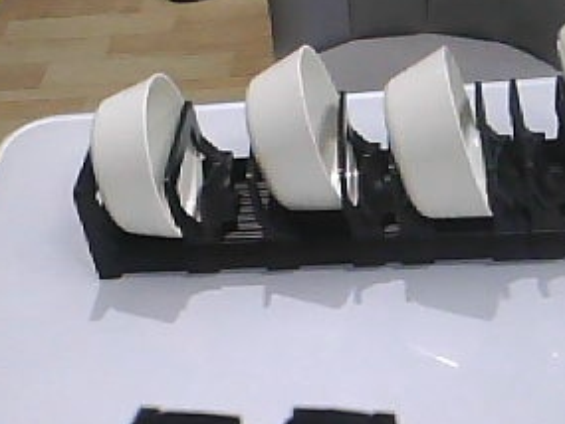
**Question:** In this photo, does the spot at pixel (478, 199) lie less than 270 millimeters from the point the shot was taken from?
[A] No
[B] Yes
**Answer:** [A]

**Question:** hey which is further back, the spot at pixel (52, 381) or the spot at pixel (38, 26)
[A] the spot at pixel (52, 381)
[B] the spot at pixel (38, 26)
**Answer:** [B]

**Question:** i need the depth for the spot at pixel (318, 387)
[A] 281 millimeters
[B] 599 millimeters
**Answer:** [B]

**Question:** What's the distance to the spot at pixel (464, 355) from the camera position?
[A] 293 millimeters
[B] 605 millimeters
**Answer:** [B]

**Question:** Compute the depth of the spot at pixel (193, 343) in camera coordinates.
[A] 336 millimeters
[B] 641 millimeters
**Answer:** [B]

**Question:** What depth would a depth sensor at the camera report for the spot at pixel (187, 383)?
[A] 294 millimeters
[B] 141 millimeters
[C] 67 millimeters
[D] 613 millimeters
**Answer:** [D]

